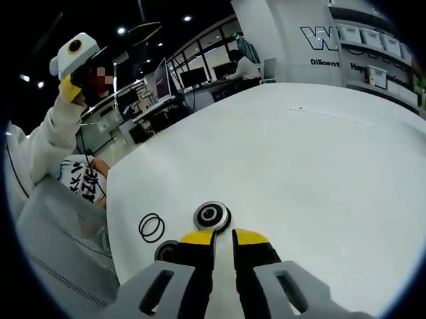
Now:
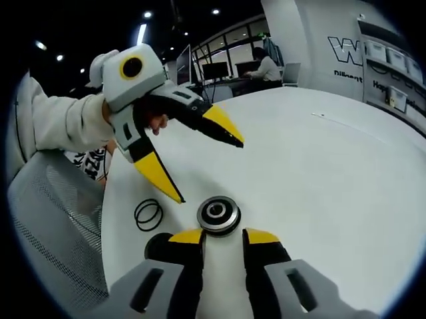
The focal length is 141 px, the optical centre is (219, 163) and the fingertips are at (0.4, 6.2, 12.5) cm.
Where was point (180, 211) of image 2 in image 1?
[178, 220]
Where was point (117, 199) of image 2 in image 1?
[120, 217]
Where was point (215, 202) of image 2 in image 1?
[208, 207]
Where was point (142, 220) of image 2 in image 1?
[146, 234]
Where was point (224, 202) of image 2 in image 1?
[215, 206]
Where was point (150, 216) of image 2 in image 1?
[154, 228]
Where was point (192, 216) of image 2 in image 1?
[190, 221]
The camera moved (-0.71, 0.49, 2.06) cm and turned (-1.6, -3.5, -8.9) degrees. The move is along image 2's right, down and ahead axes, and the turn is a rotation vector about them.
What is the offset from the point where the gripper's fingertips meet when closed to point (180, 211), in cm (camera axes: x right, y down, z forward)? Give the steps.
In image 1: (178, 220)
Lens distortion: small
Corrected for the turn = (178, 220) rotated by (1.6, 3.5, 8.9) degrees = (180, 208)
Parallax in y = 208 − 211 = -3 px, too small to triangulate
Depth ≈ 16.4 cm
Right of the camera ≈ -4.9 cm
Down from the camera ≈ 6.0 cm
From the fingertips = (right, down, depth) − fingertips = (-4.9, 6.0, 16.4) − (0.4, 6.2, 12.5) = (-5.3, -0.2, 3.9) cm
Is that point where the fingertips would close? no
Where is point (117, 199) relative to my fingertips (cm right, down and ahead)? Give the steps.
In image 1: (120, 217)
Lens distortion: too large to triangulate
Depth ≈ 20.3 cm
Right of the camera ≈ -18.5 cm
Down from the camera ≈ 6.6 cm
From the fingertips = (right, down, depth) − fingertips = (-18.5, 6.6, 20.3) − (0.4, 6.2, 12.5) = (-18.9, 0.4, 7.8) cm
Is that point where the fingertips would close? no
